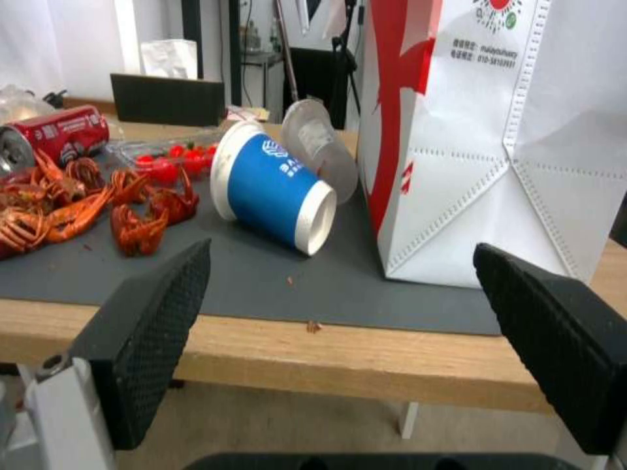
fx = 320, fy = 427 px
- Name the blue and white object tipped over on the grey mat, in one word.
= Cup
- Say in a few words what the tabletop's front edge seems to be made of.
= Light-coloured wood
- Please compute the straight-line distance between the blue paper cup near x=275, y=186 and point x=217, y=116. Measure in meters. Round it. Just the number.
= 0.51
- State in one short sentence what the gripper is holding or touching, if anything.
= The gripper is not holding anything.
